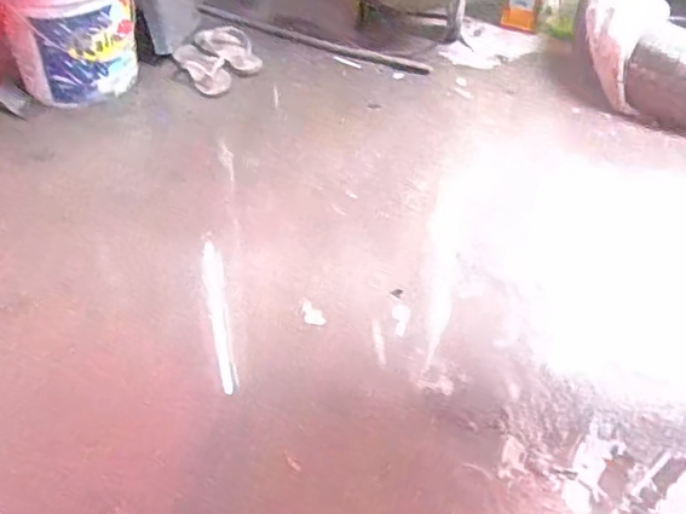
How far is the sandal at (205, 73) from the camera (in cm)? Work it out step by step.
Edge pixels: (186, 44), (223, 94)
Real size ~ 15.8 cm
Size in pixels = sqrt((223 - 186)**2 + (94 - 44)**2) = 62 px
Focal length ~ 680 px
Depth = focal length * real size / size in pixels = 680 * 15.8 / 62 = 173.3 cm
